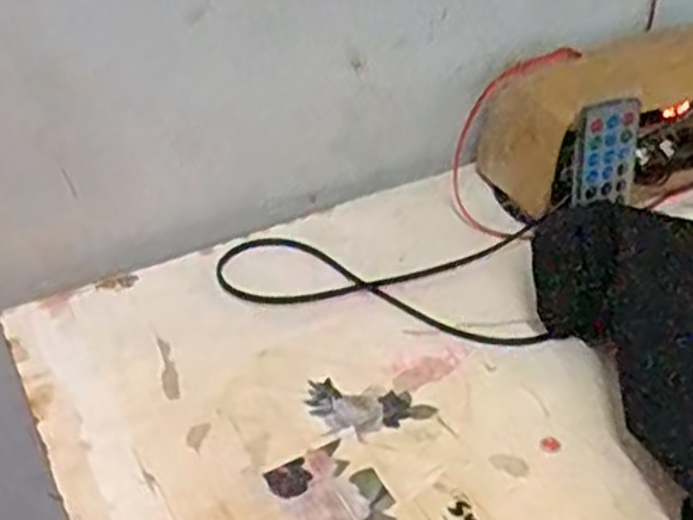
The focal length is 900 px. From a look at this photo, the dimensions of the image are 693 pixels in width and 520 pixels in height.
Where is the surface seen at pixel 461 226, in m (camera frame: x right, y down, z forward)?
(0.069, -0.020, 0.532)

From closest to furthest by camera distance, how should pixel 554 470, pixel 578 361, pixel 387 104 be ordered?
pixel 554 470 → pixel 578 361 → pixel 387 104

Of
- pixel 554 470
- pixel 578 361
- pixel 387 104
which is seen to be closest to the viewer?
pixel 554 470

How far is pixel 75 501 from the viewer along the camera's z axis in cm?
39.8

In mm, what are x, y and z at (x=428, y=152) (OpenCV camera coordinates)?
(52, -69, 570)

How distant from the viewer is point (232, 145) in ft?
1.660

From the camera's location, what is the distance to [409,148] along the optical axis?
562 millimetres

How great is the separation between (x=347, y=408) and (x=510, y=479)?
0.276ft

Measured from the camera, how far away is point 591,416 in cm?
43.2

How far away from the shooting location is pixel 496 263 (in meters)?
0.505

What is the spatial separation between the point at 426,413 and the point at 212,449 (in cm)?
10.3

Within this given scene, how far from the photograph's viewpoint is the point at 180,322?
0.478 metres

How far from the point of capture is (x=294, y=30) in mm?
482

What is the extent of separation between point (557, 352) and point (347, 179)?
0.565 ft

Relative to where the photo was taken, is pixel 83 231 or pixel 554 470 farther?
pixel 83 231

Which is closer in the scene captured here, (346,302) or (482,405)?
(482,405)

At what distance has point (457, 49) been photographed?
1.778 ft

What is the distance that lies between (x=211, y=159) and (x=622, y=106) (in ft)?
0.758

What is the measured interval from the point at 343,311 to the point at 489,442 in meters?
0.109

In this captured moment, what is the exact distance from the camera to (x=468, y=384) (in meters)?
0.450

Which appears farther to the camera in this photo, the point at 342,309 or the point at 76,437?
the point at 342,309

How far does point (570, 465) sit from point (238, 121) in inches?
9.92

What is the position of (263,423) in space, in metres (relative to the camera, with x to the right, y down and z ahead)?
(-0.040, 0.079, 0.431)
